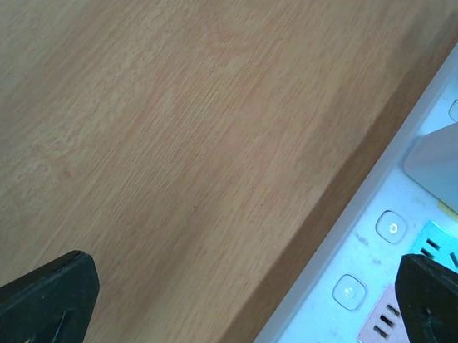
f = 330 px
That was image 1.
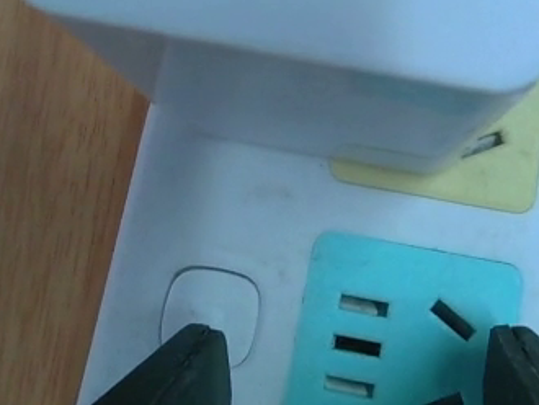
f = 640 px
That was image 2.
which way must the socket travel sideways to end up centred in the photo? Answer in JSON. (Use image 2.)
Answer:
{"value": "left"}
